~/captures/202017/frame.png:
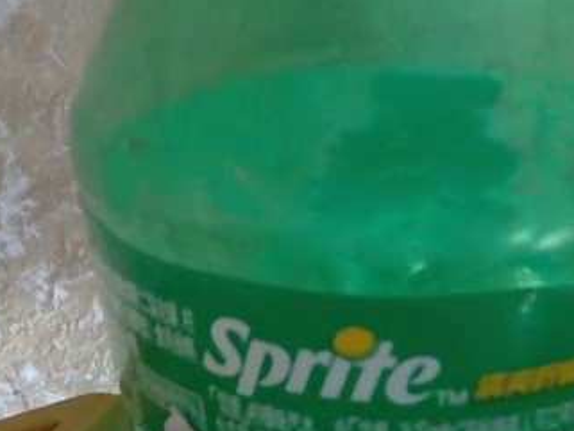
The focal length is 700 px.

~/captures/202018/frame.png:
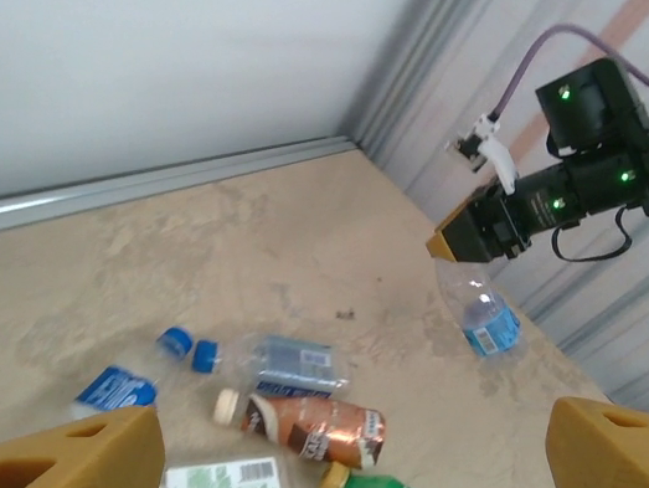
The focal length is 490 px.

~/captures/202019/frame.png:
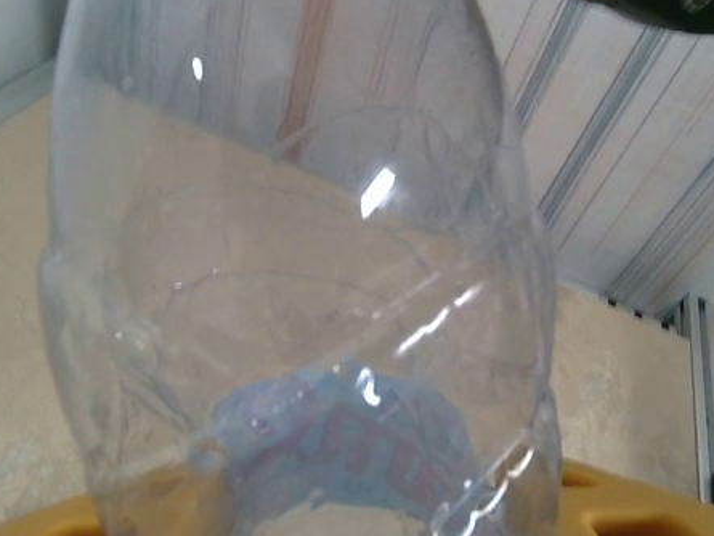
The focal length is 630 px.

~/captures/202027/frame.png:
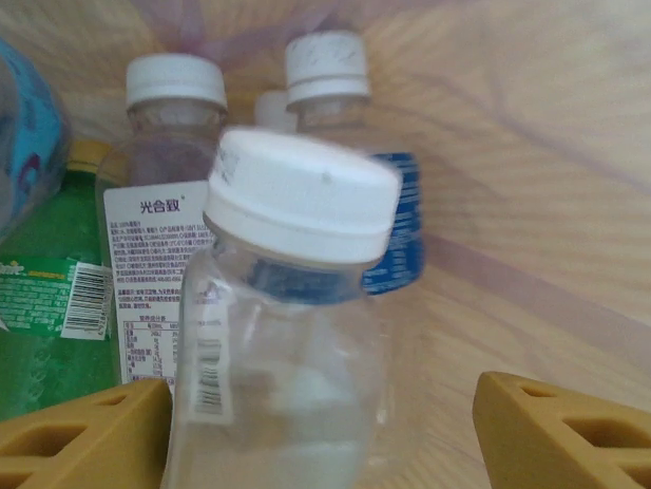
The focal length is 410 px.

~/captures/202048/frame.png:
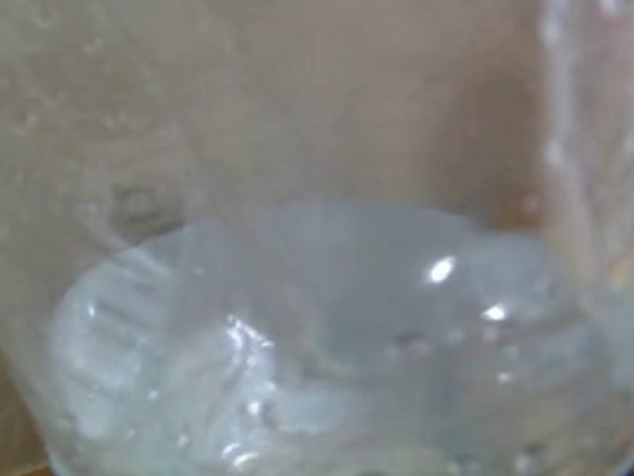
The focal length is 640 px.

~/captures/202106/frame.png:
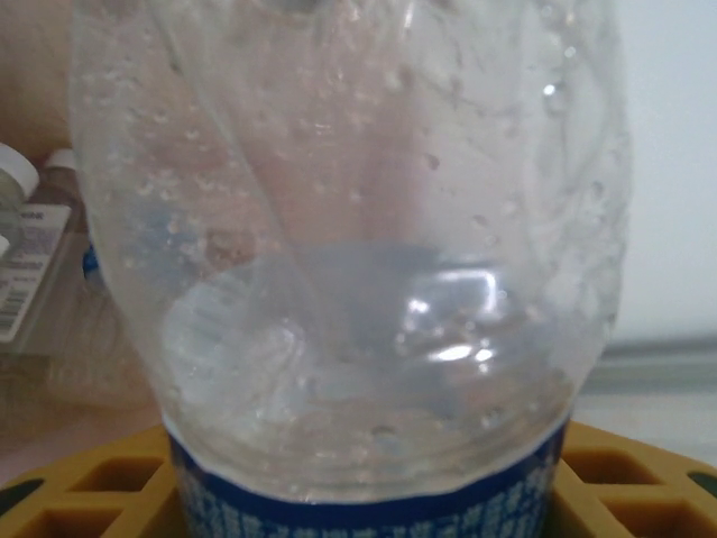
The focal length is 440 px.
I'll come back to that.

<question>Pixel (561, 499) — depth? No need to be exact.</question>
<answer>~0.06m.</answer>
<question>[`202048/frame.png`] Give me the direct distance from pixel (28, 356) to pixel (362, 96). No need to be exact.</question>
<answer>~0.06m.</answer>
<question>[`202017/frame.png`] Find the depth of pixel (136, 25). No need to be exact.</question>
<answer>~0.09m.</answer>
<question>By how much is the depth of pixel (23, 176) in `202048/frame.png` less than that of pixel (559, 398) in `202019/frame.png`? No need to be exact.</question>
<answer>0.45m.</answer>
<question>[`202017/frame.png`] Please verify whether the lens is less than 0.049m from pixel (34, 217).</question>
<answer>No.</answer>
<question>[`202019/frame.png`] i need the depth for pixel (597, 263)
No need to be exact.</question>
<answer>~0.69m.</answer>
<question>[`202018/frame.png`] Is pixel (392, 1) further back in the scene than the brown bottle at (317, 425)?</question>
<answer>Yes.</answer>
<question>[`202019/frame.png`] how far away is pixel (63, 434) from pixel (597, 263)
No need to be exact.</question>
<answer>~0.55m.</answer>
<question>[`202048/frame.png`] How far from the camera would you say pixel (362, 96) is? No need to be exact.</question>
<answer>~0.10m.</answer>
